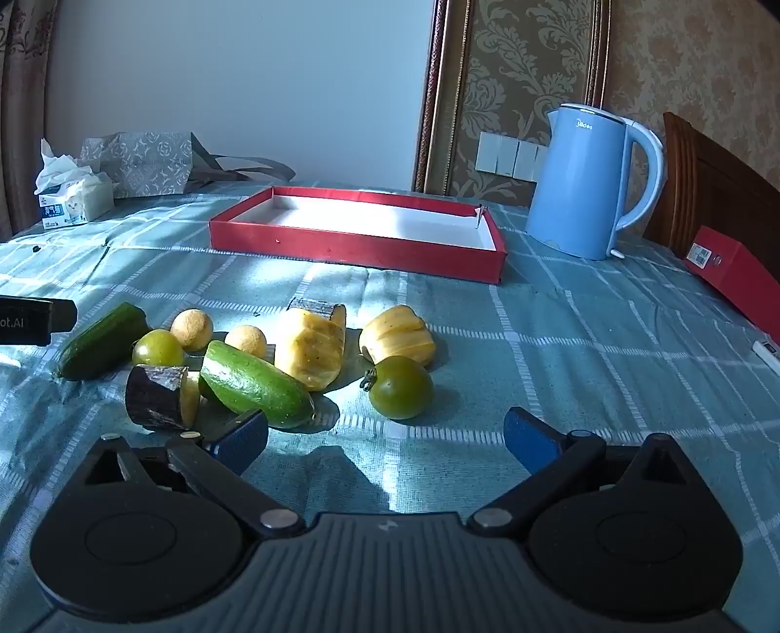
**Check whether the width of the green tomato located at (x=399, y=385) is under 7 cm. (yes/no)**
yes

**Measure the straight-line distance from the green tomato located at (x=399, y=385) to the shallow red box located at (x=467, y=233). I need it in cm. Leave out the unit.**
34.5

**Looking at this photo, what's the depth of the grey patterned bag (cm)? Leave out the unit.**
52.2

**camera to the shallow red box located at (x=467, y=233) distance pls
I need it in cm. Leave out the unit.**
47.8

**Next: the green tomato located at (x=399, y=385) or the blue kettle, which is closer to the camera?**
green tomato

